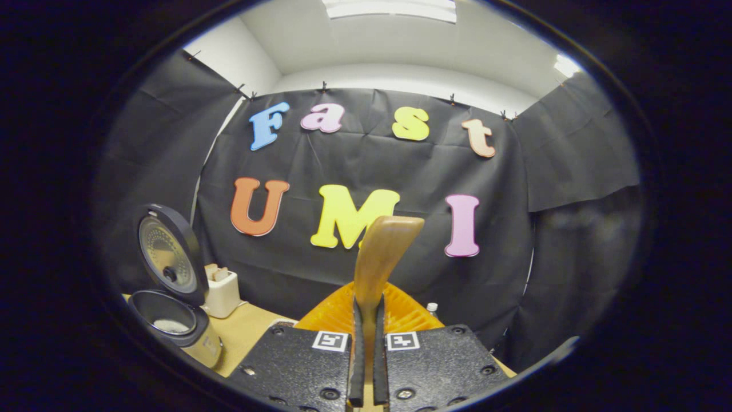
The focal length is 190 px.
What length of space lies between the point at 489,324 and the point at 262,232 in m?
1.229

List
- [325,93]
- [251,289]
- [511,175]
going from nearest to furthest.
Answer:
[251,289] → [511,175] → [325,93]

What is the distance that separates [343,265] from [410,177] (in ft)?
1.714

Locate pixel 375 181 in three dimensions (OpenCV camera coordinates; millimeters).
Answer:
(42, -145, 807)

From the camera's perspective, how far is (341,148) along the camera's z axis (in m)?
0.834

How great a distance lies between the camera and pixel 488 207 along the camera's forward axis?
0.713m

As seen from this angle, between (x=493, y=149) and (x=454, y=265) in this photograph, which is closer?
(x=454, y=265)

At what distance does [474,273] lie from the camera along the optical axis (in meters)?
0.660

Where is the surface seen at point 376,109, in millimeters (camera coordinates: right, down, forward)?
(55, -627, 872)

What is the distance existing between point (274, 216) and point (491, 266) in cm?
102.2

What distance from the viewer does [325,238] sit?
2.439ft

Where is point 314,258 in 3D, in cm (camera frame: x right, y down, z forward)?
(-21.5, 23.1, 71.6)

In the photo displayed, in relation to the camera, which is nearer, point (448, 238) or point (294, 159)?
point (448, 238)

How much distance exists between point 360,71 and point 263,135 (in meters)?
0.987

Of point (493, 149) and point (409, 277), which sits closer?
point (409, 277)

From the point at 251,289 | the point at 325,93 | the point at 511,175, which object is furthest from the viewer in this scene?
the point at 325,93

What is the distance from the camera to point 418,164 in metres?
0.808

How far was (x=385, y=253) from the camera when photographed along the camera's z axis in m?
0.097

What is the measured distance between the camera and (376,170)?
814mm

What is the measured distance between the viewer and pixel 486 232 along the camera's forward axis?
69.3 cm

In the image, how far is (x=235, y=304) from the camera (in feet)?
1.640

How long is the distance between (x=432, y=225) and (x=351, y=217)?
1.116ft

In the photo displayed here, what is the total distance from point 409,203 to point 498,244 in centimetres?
48.6
